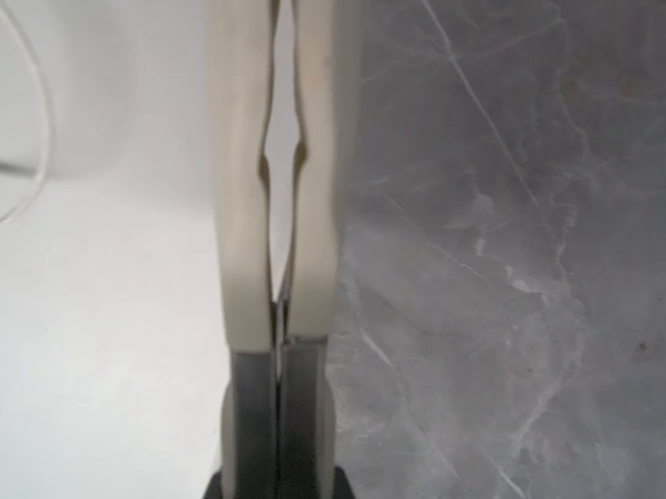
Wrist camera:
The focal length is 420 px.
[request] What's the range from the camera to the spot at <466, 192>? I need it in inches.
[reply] 7.9
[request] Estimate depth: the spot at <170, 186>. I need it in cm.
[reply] 17.0
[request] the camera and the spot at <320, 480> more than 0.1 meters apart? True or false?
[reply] False.
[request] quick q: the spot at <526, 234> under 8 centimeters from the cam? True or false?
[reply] False.
